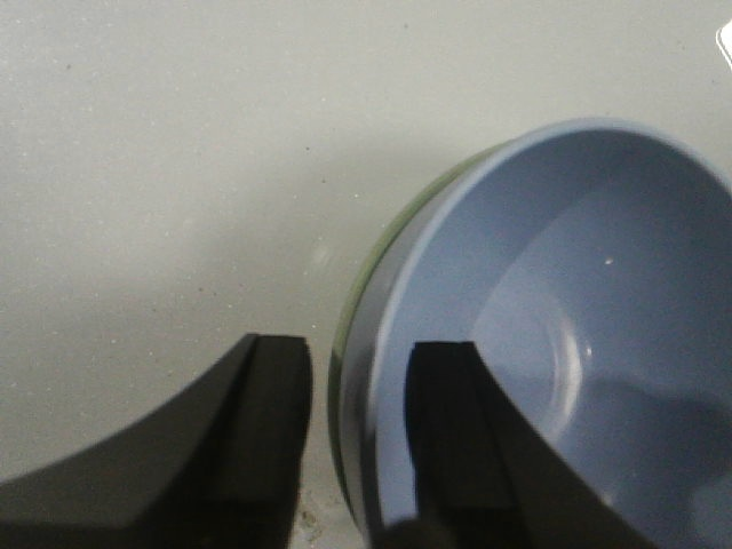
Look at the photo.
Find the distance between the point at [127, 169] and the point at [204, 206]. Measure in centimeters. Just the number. 2.6
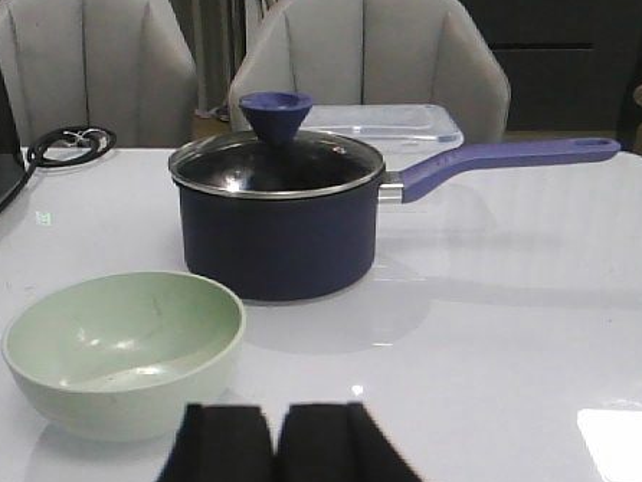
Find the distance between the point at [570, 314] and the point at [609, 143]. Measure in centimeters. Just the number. 13.7
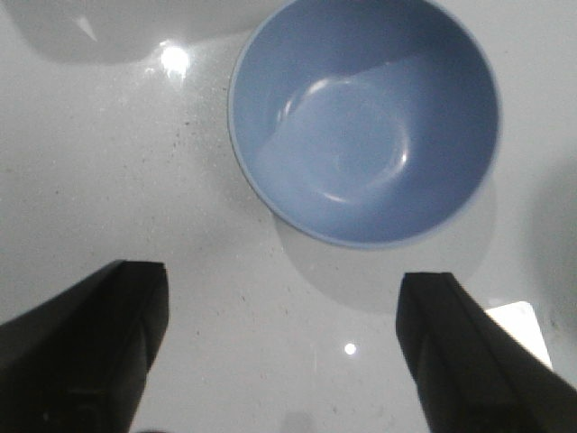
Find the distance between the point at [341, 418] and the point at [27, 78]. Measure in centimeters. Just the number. 28.2
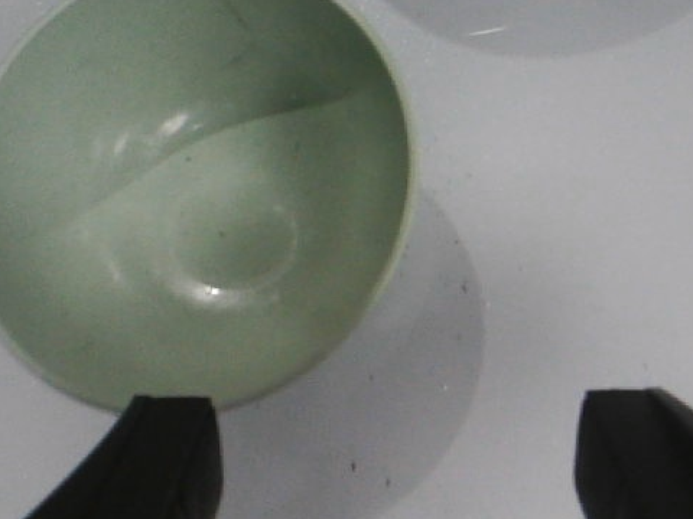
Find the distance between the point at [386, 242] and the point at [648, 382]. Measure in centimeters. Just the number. 10.0
